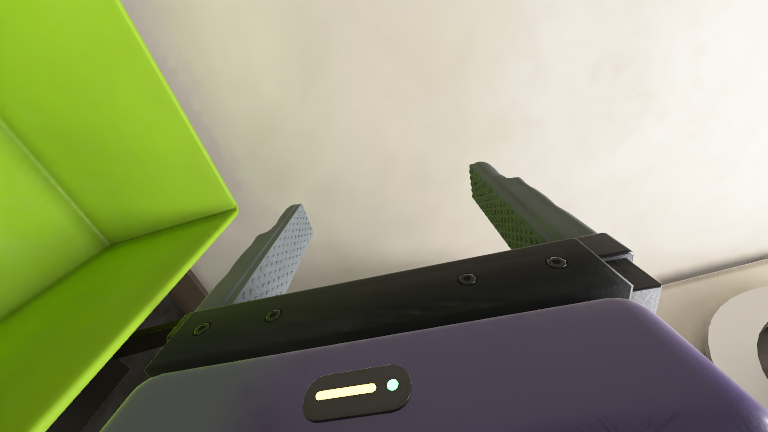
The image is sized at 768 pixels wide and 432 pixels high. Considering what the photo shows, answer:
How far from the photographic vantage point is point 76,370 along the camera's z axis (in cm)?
30.5

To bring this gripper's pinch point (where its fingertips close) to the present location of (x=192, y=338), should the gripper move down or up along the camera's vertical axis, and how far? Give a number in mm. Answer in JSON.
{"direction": "down", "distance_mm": 42}

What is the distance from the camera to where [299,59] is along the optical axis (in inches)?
23.68

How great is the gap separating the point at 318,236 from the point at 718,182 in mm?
1185

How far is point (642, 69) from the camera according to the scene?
66.3 cm

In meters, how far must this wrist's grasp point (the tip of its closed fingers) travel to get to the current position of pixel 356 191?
0.569

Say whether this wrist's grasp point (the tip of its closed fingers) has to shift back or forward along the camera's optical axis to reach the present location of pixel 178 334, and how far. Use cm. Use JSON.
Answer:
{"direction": "back", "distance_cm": 11.0}

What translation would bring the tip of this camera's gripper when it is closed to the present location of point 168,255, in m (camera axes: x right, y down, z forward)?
(-0.410, 0.085, 0.341)

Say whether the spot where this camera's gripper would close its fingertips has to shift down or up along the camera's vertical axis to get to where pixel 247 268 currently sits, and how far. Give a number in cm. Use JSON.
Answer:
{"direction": "down", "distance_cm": 3.3}

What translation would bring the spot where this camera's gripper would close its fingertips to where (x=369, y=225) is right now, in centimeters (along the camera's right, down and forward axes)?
(-4.3, 3.7, 61.1)

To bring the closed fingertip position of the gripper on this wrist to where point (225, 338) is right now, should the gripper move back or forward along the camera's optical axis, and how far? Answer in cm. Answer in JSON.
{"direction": "back", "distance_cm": 11.6}

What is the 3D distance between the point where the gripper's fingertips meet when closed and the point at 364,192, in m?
0.570

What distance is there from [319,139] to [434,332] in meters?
0.679

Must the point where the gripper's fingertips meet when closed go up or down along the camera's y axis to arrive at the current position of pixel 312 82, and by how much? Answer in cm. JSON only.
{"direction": "up", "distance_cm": 28.9}

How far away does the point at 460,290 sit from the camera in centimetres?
6.4

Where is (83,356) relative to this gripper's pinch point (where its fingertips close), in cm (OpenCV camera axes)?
(-35.2, 17.4, 13.8)

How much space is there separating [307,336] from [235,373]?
0.016 m

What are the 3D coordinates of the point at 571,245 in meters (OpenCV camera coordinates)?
(0.046, 0.007, 0.069)

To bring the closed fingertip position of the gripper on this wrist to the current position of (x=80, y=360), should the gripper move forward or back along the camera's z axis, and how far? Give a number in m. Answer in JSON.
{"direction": "forward", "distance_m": 0.133}

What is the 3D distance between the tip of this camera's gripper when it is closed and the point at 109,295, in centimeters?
53.1
